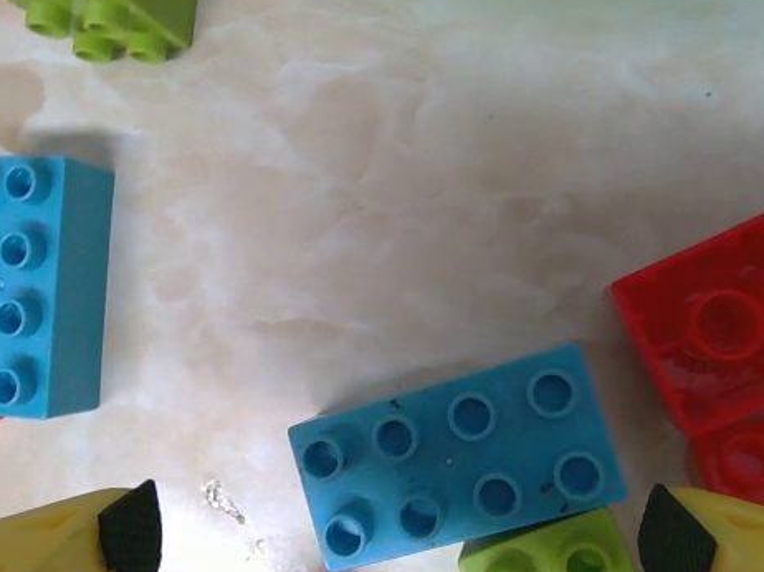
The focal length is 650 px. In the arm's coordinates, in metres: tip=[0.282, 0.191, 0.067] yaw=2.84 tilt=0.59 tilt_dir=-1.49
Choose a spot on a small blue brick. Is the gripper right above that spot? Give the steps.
Small blue brick: at (498, 450)
Spot straight below the gripper: (444, 467)
Gap right in the picture: about 0.011 m
Gap up in the picture: about 0.003 m
Picture right, in the arm's axes = (cos(yaw), sin(yaw)) = (cos(2.84), sin(2.84)) = (-0.955, 0.297)
Picture up, in the arm's axes = (-sin(yaw), cos(yaw)) = (-0.297, -0.955)
Move = gap right * picture right + gap up * picture up = 0.011 * (-0.955, 0.297) + 0.003 * (-0.297, -0.955) = (-0.011, 0.000) m
Target = tip + move = (0.282, 0.191) + (-0.011, 0.000) = (0.271, 0.191) m
Distance to move = sqrt((-0.011)^2 + 0.000^2) = 0.011 m
Lined up (within 0.02 m)? 0.011 < 0.02, so yes
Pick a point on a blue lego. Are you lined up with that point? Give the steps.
Blue lego: at (27, 243)
Spot straight below the gripper: (444, 467)
Gap right in the picture: about -0.097 m
Gap up in the picture: about 0.048 m
Picture right, in the arm's axes = (cos(yaw), sin(yaw)) = (cos(2.84), sin(2.84)) = (-0.955, 0.297)
Picture up, in the arm's axes = (-sin(yaw), cos(yaw)) = (-0.297, -0.955)
Move = gap right * picture right + gap up * picture up = -0.097 * (-0.955, 0.297) + 0.048 * (-0.297, -0.955) = (0.078, -0.075) m
Target = tip + move = (0.282, 0.191) + (0.078, -0.075) = (0.360, 0.116) m
Distance to move = sqrt(0.078^2 + (-0.075)^2) = 0.108 m
Lined up (within 0.02 m)? 0.108 >= 0.02, so no
